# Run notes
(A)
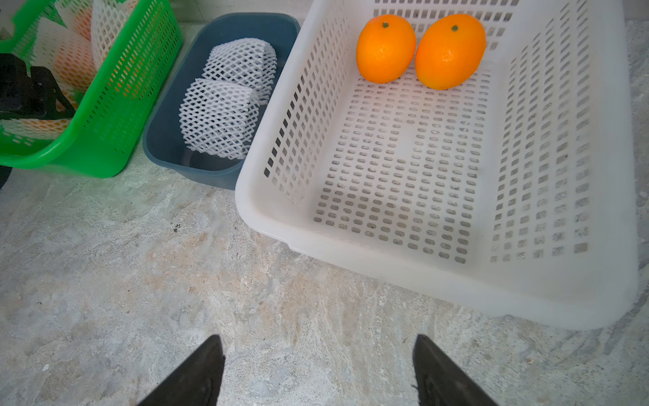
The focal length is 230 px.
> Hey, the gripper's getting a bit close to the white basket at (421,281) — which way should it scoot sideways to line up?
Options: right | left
right
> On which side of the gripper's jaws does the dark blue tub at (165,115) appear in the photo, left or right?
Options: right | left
left
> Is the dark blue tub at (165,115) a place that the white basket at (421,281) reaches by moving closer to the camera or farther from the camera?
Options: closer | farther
farther
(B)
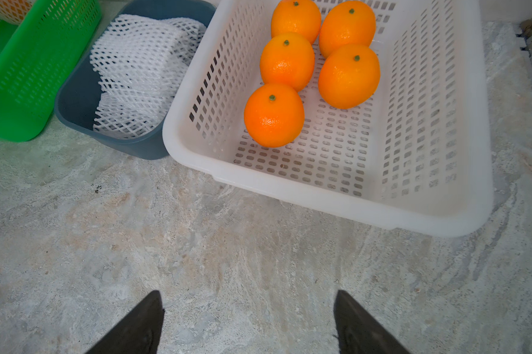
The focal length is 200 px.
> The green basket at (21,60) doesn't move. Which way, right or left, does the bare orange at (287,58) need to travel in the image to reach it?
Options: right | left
left
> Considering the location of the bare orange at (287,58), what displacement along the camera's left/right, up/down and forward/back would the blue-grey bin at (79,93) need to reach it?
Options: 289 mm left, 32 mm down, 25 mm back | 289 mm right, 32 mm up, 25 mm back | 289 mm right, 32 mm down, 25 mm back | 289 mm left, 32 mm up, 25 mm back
289 mm right, 32 mm up, 25 mm back
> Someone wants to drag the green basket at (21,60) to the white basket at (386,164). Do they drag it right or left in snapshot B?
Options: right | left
right
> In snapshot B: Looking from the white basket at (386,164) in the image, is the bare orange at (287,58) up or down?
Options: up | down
up
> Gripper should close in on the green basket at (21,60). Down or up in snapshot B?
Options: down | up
up
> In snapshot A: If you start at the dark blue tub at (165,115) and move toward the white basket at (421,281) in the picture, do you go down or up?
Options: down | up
down
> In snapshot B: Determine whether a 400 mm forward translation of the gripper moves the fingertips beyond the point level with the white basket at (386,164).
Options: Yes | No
Yes
